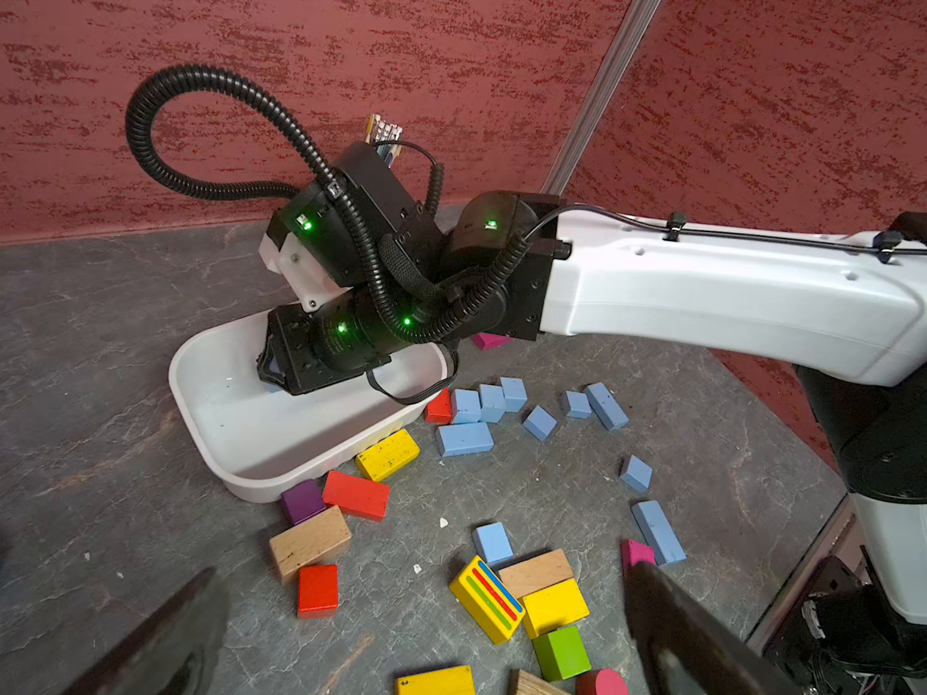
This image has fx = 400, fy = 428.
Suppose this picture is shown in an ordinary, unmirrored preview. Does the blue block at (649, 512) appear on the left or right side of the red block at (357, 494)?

Right

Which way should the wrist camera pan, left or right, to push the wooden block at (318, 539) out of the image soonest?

Right

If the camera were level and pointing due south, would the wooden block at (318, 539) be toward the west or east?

East

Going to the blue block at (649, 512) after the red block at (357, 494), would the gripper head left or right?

Right

